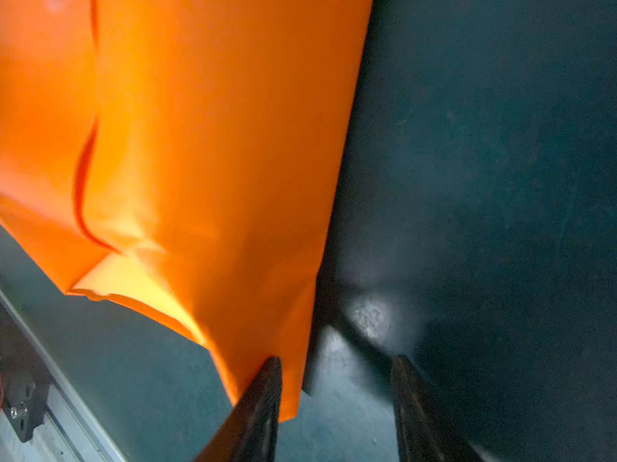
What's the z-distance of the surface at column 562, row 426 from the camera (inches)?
3.2 in

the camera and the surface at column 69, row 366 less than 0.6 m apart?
Yes

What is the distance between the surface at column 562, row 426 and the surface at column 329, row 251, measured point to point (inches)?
3.9 in

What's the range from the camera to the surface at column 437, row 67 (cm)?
9.3 cm

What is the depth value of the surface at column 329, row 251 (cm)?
11.9 cm

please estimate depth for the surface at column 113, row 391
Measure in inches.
8.3 in

